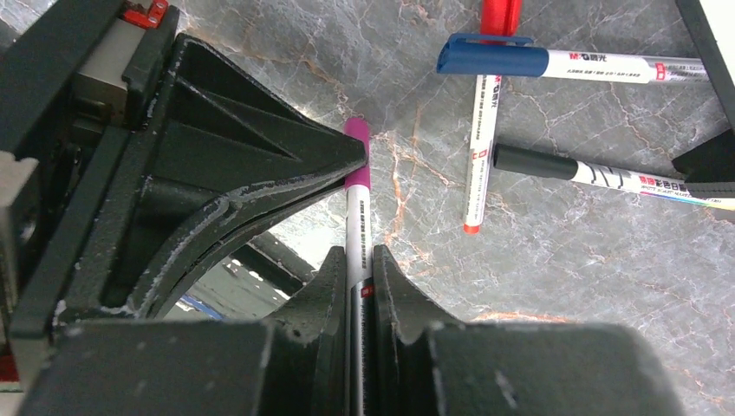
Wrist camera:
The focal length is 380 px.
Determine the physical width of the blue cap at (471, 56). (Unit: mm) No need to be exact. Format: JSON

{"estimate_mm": 14}

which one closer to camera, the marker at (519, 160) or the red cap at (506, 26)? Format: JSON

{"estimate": "red cap"}

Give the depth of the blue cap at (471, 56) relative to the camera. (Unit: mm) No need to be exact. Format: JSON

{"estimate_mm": 140}

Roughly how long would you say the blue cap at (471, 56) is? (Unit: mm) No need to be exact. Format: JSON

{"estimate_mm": 41}

